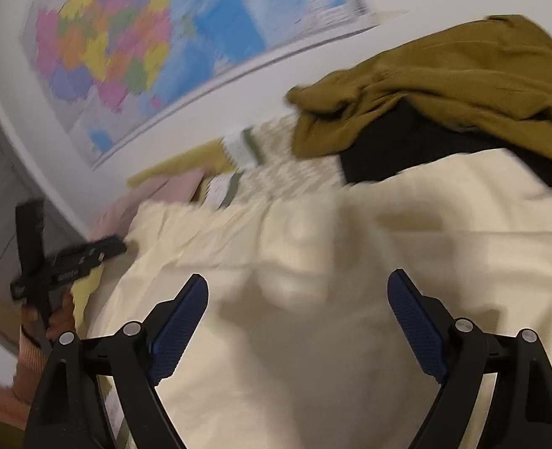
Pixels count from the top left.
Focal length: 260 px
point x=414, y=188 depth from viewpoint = 15.5 centimeters.
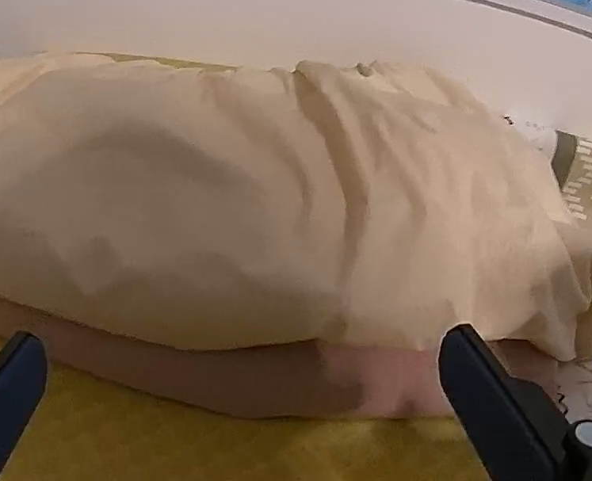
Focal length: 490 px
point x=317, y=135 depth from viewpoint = 22.1 centimeters.
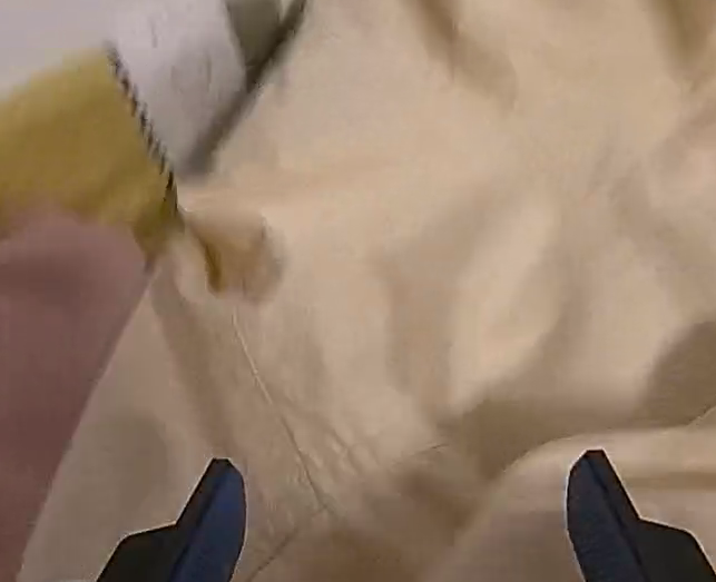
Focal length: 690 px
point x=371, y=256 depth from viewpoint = 21.9 centimeters.
